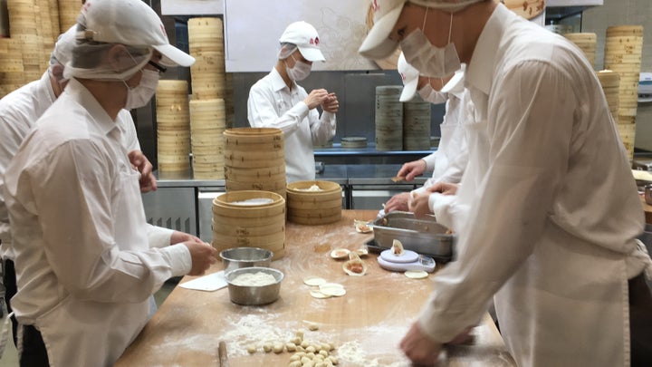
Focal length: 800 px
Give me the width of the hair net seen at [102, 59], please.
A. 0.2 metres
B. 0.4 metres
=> A.
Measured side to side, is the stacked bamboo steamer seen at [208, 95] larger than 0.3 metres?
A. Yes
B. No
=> B.
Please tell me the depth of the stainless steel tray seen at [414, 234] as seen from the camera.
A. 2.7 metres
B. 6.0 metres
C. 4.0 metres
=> A.
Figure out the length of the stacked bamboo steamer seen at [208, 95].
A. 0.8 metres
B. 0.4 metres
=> A.
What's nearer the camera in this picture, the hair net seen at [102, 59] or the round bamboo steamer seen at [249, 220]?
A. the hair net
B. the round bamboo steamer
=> A.
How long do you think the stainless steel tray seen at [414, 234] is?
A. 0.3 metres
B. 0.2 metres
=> A.
